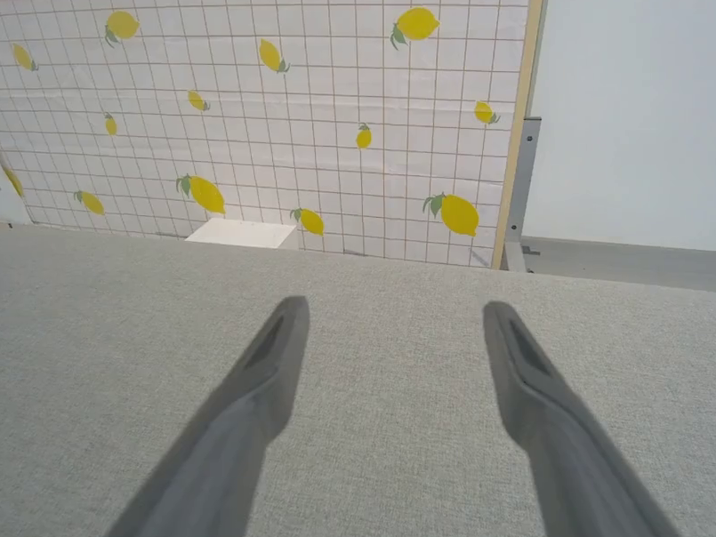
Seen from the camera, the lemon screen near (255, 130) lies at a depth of ninety-three centimetres.
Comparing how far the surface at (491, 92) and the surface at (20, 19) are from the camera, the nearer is the surface at (491, 92).
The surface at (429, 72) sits seventy-nine centimetres from the camera.
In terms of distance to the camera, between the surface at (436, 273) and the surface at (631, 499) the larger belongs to the surface at (436, 273).
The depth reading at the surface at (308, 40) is eighty-one centimetres.
